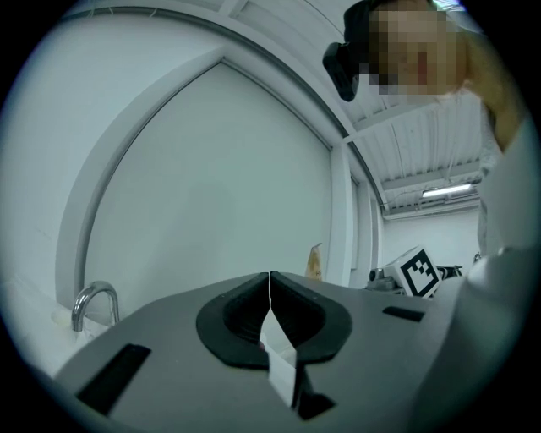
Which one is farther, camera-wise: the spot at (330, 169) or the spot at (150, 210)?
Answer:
the spot at (330, 169)
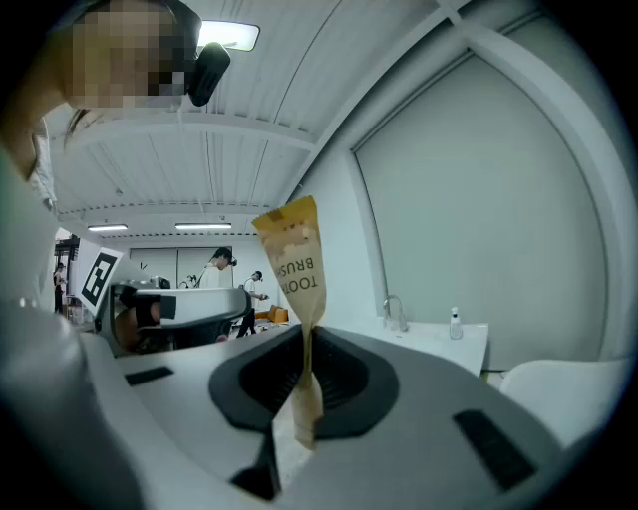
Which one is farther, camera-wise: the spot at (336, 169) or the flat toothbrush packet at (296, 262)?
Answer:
the spot at (336, 169)
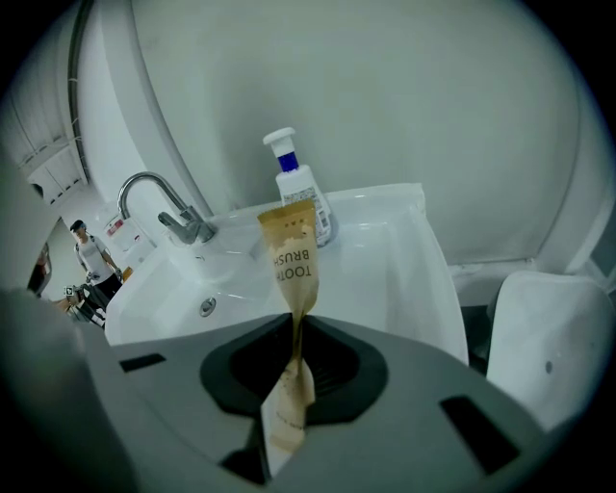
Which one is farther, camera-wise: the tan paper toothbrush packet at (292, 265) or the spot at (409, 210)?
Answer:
the spot at (409, 210)
